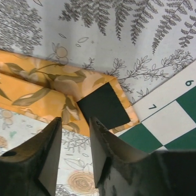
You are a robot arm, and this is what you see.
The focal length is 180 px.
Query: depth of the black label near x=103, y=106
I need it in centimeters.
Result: It's roughly 17.2 cm from the lens.
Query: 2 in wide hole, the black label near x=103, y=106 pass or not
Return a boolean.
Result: True
